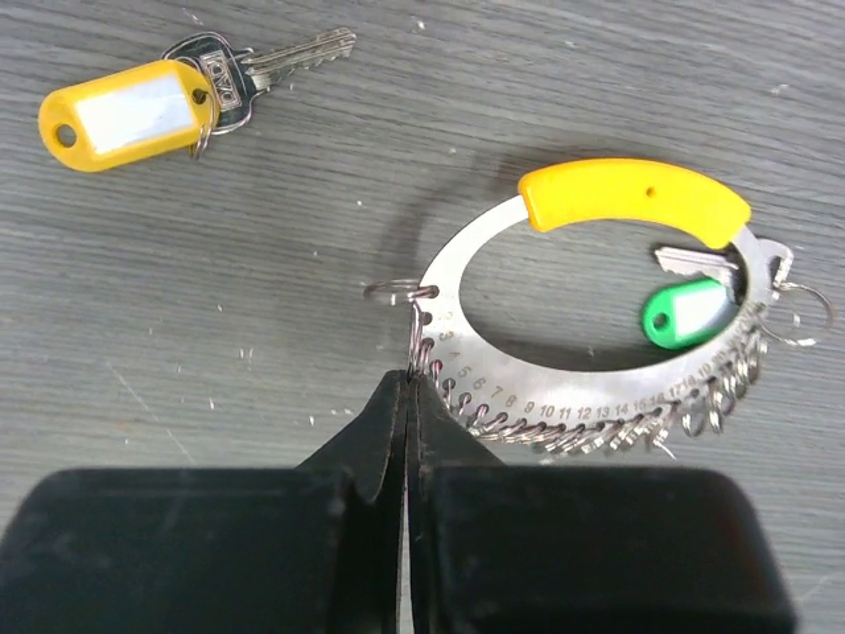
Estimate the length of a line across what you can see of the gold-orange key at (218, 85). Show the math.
Actual span ~ 9.0 cm
Edges: (51, 154), (350, 32)
Span in the image = sqrt((350 - 51)**2 + (154 - 32)**2) = 323 px
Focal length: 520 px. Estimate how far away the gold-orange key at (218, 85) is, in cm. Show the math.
Depth = focal length * actual span / span in the image = 520 * 9.0 / 323 = 14.5 cm
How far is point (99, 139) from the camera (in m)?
0.141
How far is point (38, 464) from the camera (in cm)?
17.8
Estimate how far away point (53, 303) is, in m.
0.159
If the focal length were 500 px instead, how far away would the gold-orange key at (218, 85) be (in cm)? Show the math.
Depth = focal length * actual span / span in the image = 500 * 9.0 / 323 = 13.9 cm
